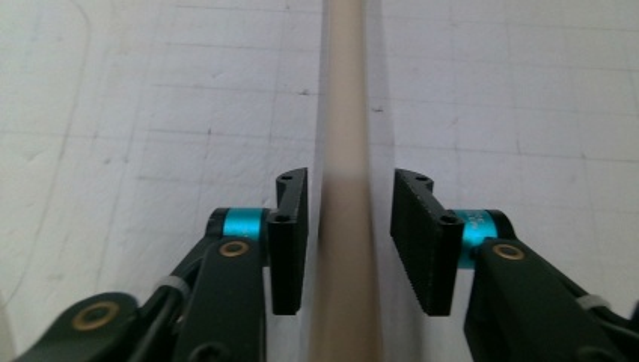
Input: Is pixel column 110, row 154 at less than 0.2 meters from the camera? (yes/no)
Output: yes
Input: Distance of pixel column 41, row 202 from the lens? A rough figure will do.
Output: 0.12 meters
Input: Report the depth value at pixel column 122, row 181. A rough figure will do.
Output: 0.12 meters
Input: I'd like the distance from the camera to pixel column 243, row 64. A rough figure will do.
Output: 0.13 meters
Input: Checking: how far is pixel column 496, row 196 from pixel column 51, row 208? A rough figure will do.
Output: 0.16 meters
